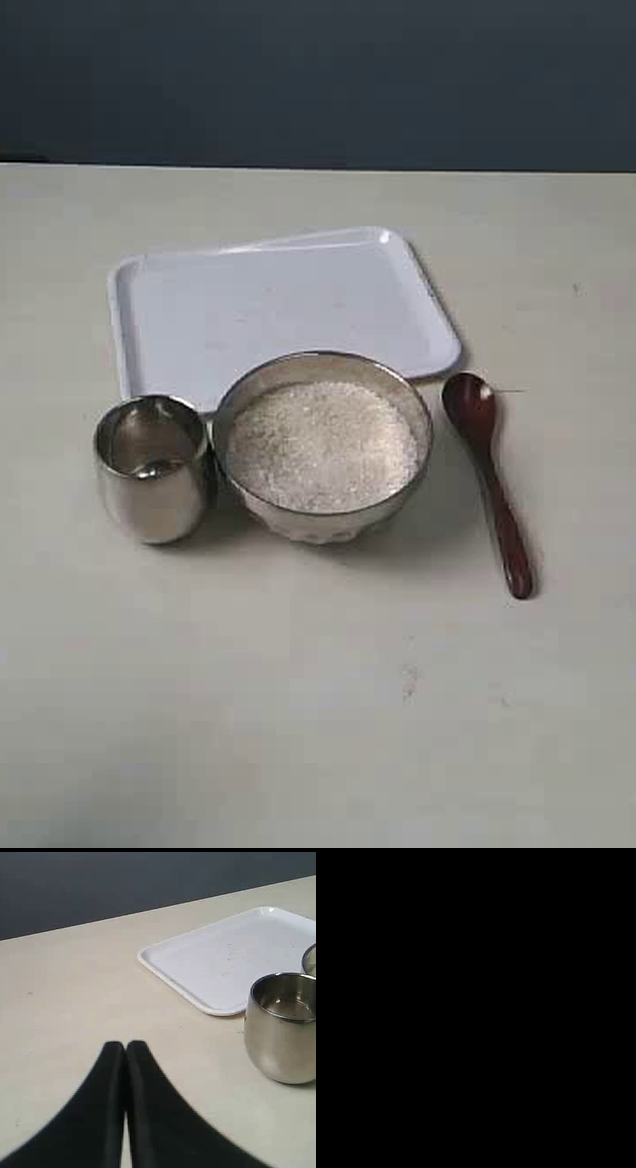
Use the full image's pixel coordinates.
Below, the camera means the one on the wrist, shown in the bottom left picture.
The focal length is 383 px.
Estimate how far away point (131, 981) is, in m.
0.53
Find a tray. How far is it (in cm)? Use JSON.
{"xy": [235, 956], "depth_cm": 55.0}
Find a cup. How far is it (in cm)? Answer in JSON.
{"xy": [293, 1026], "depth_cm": 31.0}
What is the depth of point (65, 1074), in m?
0.39
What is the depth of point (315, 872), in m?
1.01
